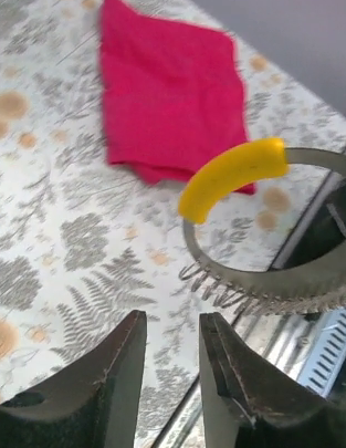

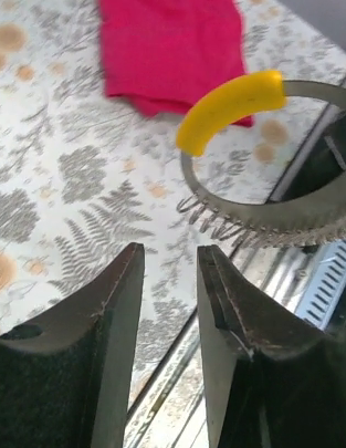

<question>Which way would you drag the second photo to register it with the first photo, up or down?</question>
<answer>down</answer>
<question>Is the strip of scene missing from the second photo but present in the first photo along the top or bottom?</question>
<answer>top</answer>
